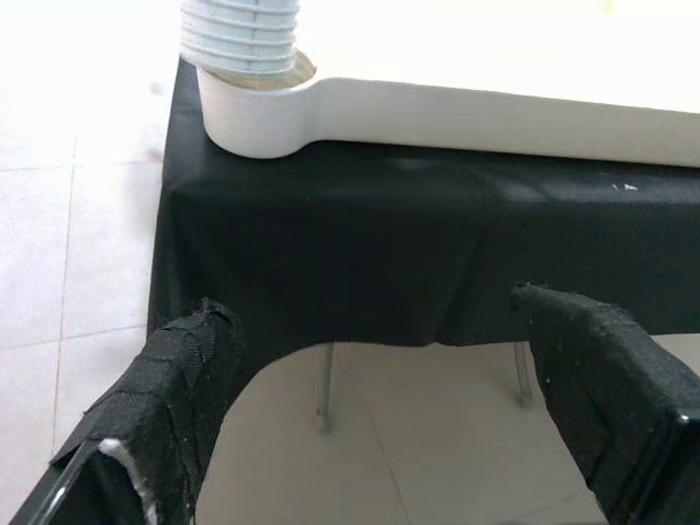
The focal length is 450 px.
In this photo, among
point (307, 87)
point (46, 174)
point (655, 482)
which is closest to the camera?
point (655, 482)

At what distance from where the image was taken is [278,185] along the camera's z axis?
0.716ft

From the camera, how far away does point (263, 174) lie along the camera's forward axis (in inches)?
8.72

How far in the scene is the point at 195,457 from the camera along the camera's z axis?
7.6cm

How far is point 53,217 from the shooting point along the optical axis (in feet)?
3.39

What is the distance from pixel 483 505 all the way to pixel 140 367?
0.89 metres

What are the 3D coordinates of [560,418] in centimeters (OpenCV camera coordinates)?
(4.1, 3.0, 8.5)

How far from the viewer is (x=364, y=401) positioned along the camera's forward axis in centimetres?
87.7

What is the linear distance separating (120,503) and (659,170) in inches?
13.37

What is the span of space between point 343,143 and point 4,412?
33.28 inches

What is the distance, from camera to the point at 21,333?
848 millimetres

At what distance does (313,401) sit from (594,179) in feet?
2.33

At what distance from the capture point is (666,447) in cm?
6.1

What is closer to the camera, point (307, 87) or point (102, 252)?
point (307, 87)

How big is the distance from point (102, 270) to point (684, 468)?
1085mm

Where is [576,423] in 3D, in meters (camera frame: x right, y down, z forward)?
(0.041, 0.029, 0.079)

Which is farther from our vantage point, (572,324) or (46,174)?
(46,174)

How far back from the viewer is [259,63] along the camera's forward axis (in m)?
0.18

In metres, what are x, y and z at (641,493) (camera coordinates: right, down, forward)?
(0.044, 0.035, 0.066)

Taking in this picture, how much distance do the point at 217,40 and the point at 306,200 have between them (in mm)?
80

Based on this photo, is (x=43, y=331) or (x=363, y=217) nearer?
(x=363, y=217)

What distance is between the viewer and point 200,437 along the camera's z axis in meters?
0.08

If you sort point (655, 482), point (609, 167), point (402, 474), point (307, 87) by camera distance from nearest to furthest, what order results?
1. point (655, 482)
2. point (307, 87)
3. point (609, 167)
4. point (402, 474)
